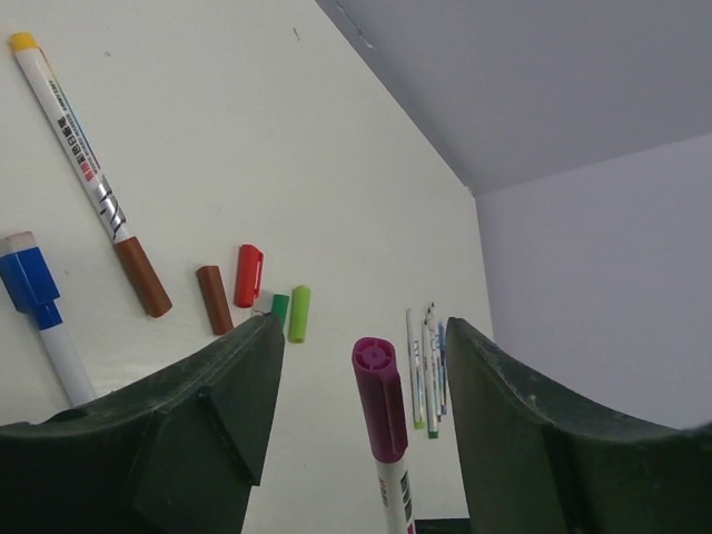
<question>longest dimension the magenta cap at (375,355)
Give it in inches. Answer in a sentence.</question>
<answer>Lengthwise, the magenta cap at (375,355) comes in at around 1.5 inches.</answer>
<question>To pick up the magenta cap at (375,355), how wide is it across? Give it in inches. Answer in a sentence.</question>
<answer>The physical width of the magenta cap at (375,355) comes out to 0.4 inches.</answer>
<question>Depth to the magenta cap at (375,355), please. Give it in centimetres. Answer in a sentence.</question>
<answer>The magenta cap at (375,355) appears at a camera distance of 13.7 centimetres.</answer>
